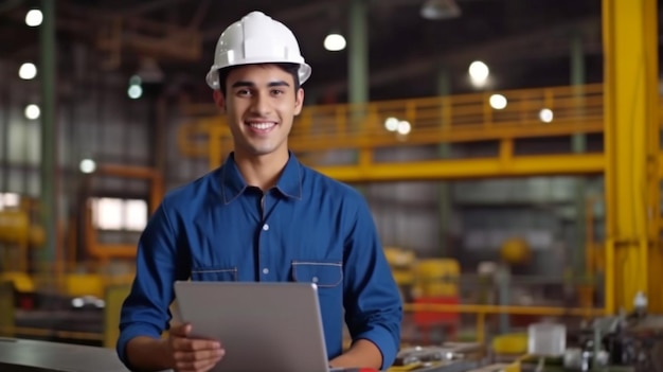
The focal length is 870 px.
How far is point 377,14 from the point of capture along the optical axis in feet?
74.5

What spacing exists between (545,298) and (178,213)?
23.0 metres

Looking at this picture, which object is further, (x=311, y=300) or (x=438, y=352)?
(x=438, y=352)

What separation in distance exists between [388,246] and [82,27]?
14145mm

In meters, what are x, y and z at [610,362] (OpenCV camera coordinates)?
(1.88, 1.19, 5.84)

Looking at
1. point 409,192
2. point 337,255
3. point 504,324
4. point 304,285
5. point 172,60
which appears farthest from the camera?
point 409,192

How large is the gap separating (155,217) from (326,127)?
67.9ft

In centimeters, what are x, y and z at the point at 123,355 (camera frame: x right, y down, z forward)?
(-56, 45, 232)

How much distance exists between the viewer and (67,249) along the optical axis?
79.6ft

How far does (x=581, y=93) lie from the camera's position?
1853 cm

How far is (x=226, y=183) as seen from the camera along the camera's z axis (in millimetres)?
2422

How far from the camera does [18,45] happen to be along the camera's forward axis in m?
21.2

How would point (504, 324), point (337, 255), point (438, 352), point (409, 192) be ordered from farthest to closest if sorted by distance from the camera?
1. point (409, 192)
2. point (504, 324)
3. point (438, 352)
4. point (337, 255)

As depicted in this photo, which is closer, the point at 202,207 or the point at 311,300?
the point at 311,300

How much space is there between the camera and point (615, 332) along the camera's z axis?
604 cm

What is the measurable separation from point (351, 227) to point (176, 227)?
48 centimetres

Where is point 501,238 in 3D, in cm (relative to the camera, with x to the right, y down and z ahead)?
(604, 188, 3083)

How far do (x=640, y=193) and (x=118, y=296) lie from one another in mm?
5254

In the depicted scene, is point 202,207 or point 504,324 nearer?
point 202,207

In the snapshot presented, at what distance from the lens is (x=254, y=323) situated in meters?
2.03

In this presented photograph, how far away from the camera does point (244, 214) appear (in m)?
2.39

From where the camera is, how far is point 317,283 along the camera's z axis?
7.68ft

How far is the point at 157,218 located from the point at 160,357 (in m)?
0.42
